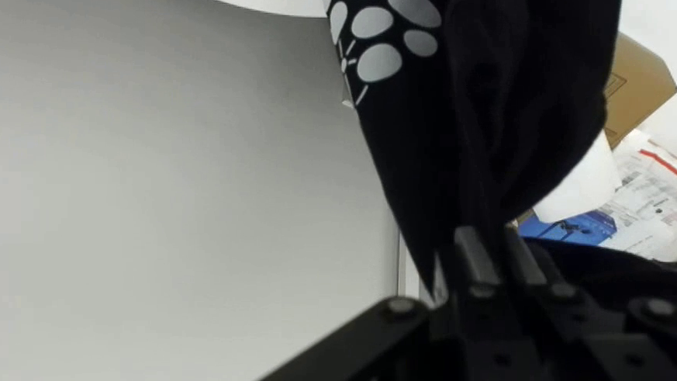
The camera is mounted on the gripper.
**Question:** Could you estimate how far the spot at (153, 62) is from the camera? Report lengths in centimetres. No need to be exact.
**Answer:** 106 centimetres

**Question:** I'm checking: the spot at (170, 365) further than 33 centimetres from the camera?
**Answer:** yes

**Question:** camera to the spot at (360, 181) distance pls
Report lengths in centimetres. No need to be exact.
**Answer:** 113 centimetres

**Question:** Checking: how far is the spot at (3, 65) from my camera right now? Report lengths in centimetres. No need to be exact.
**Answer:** 92 centimetres

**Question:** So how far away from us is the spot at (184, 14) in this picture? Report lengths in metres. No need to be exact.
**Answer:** 1.18 metres

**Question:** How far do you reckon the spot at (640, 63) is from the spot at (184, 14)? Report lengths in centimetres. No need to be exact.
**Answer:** 85 centimetres

